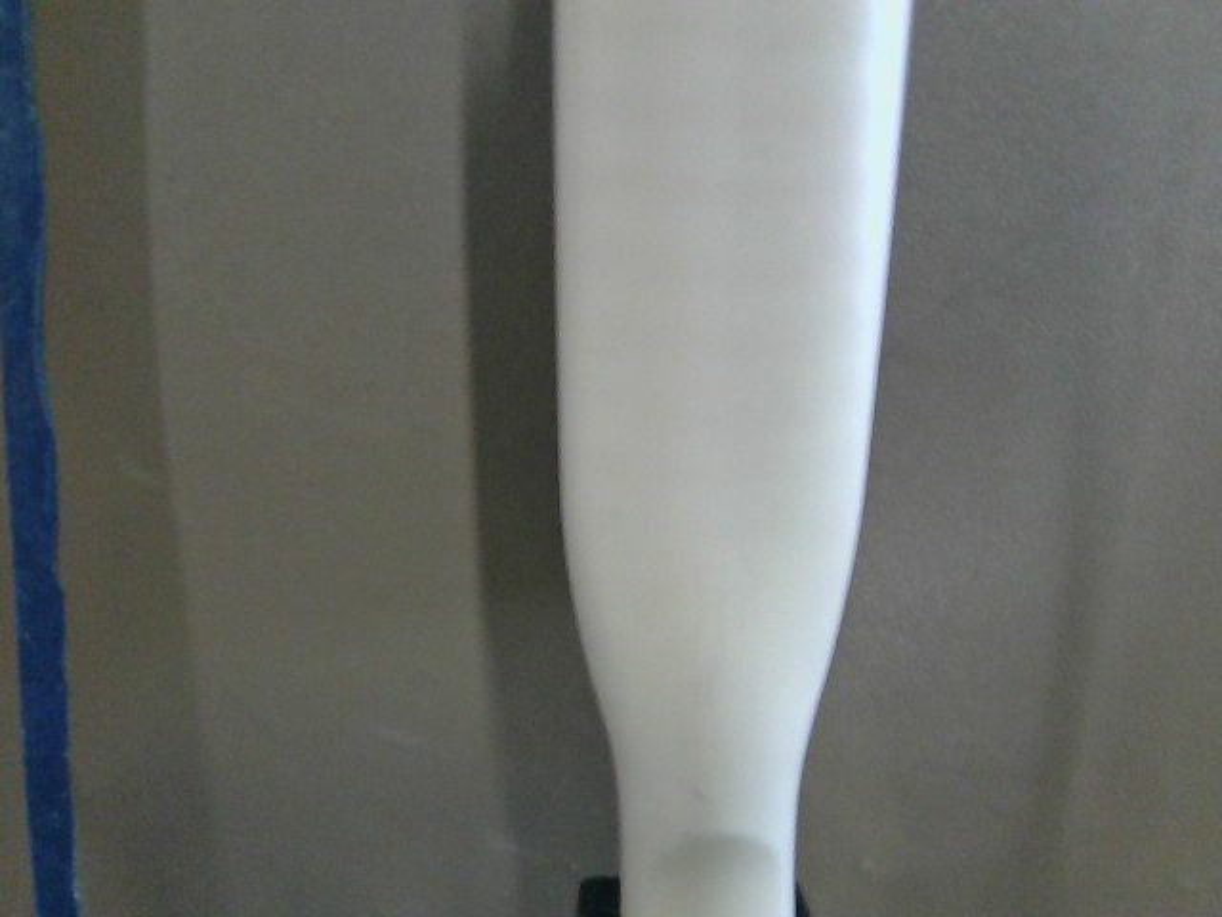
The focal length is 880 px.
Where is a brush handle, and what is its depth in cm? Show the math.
Pixel: (728, 128)
Edges: (562, 458), (865, 458)
Size in the image = 865 - 562 = 303 px
True size ~ 4.4 cm
Distance from the camera = focal length * true size / size in the image = 880 * 4.4 / 303 = 12.8 cm
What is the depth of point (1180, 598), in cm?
17.2
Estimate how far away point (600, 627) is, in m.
0.124
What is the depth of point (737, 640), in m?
0.119
